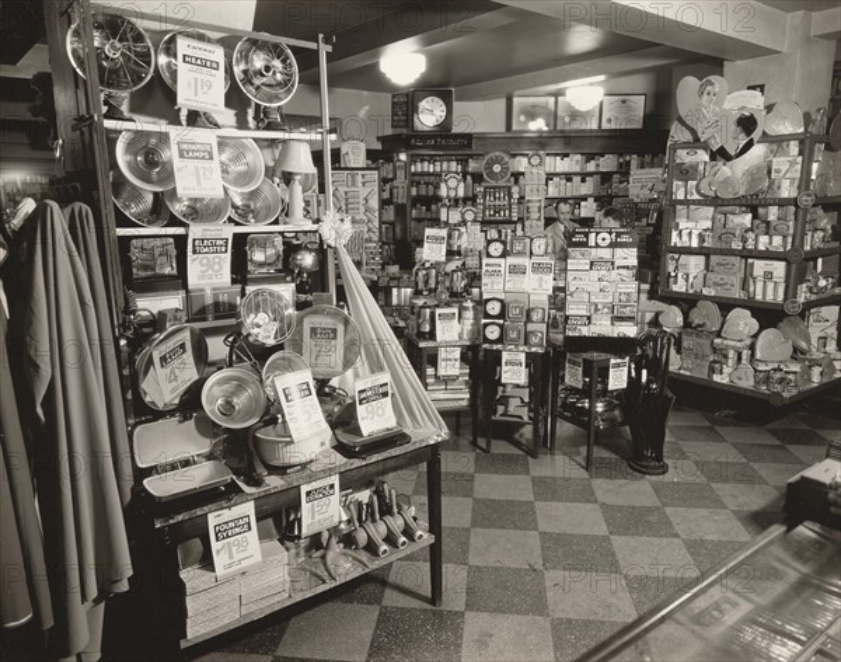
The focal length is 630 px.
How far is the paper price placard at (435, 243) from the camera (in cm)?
484.8
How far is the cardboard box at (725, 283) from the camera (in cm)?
549.2
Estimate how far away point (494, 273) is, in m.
4.547
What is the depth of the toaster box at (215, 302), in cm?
279.9
